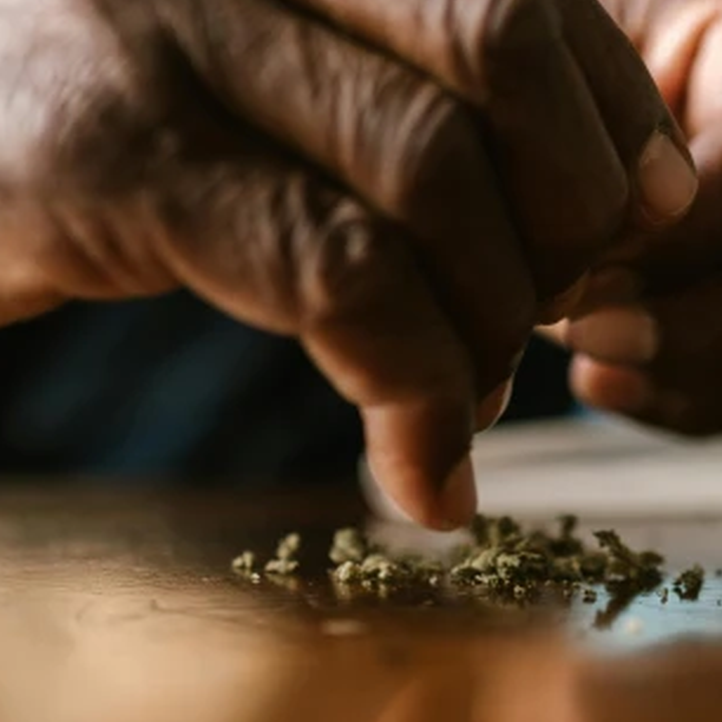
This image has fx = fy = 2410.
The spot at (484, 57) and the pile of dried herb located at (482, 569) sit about 10.4 centimeters from each other.
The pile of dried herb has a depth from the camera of 43.1 centimeters.
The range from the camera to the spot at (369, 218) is 36.5 centimeters.
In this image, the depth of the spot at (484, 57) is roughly 36.8 centimeters.
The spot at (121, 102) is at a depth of 35.8 centimeters.
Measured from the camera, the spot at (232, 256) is 36.1 centimeters away.
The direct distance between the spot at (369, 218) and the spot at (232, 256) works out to 2.1 centimeters.
